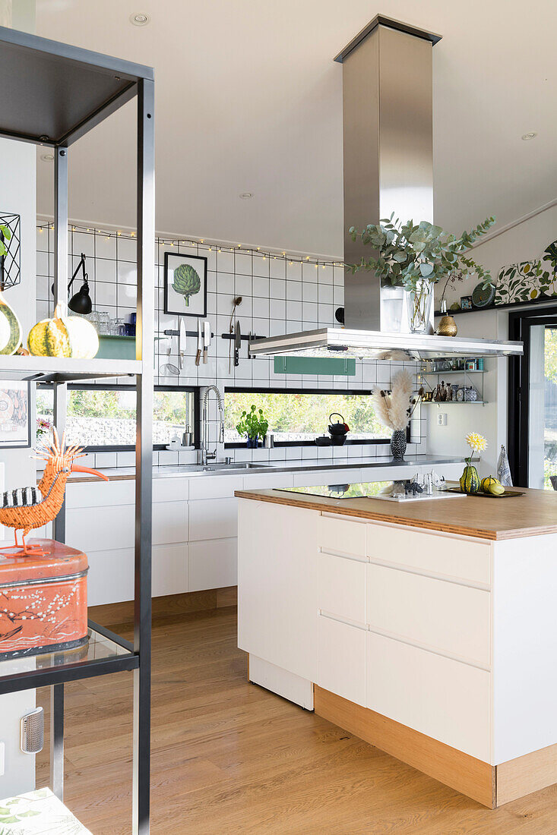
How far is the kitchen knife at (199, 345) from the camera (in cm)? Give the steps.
Edge pixels: (201, 320), (197, 366)
True size parallel to the image plane ≈ 31.6 cm
Apparent size = √((201 - 197)² + (366 - 320)²) = 46 px
Focal length ≈ 700 px
Depth = focal length × true size / apparent size = 700 × 31.6 / 46 = 480.9 cm
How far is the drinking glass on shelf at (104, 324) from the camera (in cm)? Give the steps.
Edge pixels: (103, 311), (103, 335)
True size parallel to the image plane ≈ 15.0 cm
Apparent size = 335 - 311 = 24 px
Depth = focal length × true size / apparent size = 700 × 15.0 / 24 = 437.5 cm
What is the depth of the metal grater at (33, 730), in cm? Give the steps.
Edge pixels: (35, 708), (34, 754)
True size parallel to the image plane ≈ 11.0 cm
Apparent size = √((35 - 34)² + (754 - 708)²) = 46 px
Depth = focal length × true size / apparent size = 700 × 11.0 / 46 = 167.4 cm
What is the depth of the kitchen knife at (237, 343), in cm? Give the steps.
Edge pixels: (238, 320), (236, 367)
True size parallel to the image plane ≈ 32.8 cm
Apparent size = √((238 - 236)² + (367 - 320)²) = 47 px
Depth = focal length × true size / apparent size = 700 × 32.8 / 47 = 488.5 cm
